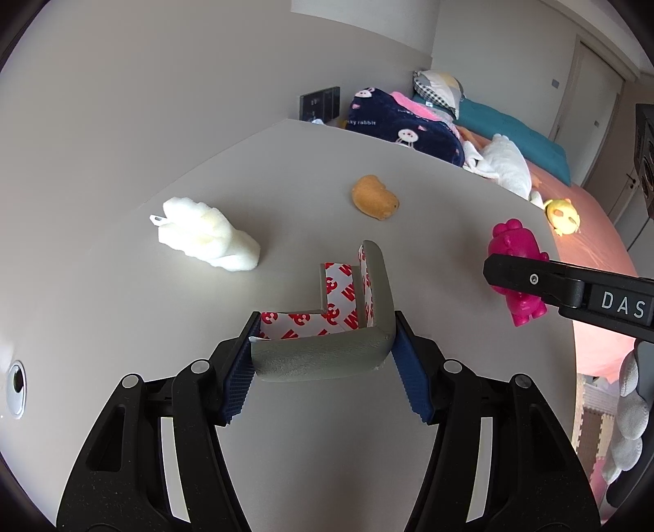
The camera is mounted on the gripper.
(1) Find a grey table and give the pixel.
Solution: (123, 319)
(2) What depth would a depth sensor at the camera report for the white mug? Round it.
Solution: I don't see the white mug anywhere in the frame.
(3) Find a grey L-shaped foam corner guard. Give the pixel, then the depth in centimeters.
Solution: (327, 356), 9cm
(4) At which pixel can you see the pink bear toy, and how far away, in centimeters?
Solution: (514, 241), 12cm
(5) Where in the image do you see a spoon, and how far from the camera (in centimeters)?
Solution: No spoon in view, so I can't say.
